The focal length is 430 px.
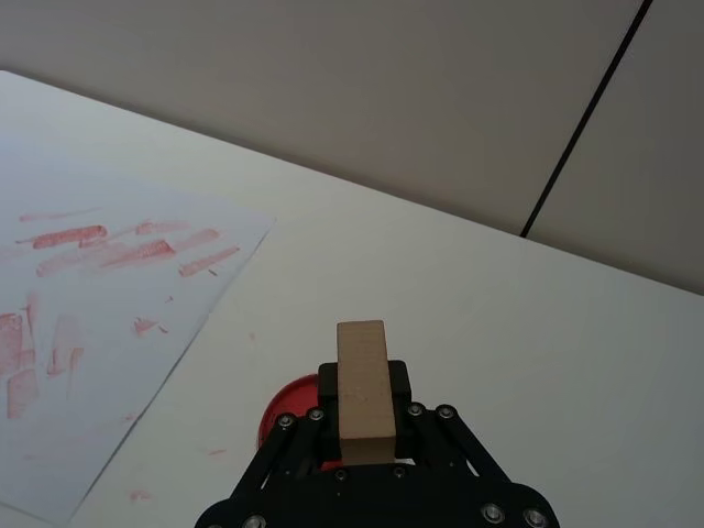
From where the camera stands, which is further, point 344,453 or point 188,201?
point 188,201

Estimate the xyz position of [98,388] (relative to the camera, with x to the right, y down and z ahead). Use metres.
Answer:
(-0.138, 0.067, 0.230)

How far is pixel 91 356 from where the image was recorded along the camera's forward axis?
9.44 inches

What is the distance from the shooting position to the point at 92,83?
0.422 meters

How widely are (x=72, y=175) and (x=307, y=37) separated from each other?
20.8cm

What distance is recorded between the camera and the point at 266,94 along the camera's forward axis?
0.374 m

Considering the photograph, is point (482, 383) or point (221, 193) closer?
point (482, 383)

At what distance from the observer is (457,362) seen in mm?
271

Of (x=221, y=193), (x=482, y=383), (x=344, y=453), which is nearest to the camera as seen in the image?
(x=344, y=453)

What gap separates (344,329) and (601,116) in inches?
10.36

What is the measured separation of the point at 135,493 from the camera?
0.673ft

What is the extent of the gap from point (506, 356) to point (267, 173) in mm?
231

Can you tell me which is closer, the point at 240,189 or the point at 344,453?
the point at 344,453

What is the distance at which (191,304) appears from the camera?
271mm

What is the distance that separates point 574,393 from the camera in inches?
10.53

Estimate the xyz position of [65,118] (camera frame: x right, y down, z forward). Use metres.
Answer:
(-0.247, -0.125, 0.366)

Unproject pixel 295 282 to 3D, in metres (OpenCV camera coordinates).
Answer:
(-0.040, 0.012, 0.292)

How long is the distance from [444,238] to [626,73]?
162 millimetres

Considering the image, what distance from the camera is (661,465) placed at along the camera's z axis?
0.808 ft

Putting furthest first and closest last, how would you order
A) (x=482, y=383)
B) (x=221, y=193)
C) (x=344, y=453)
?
(x=221, y=193) → (x=482, y=383) → (x=344, y=453)

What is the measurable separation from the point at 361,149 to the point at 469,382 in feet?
0.707

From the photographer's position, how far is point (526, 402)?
10.21 inches

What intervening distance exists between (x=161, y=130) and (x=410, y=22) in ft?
0.740
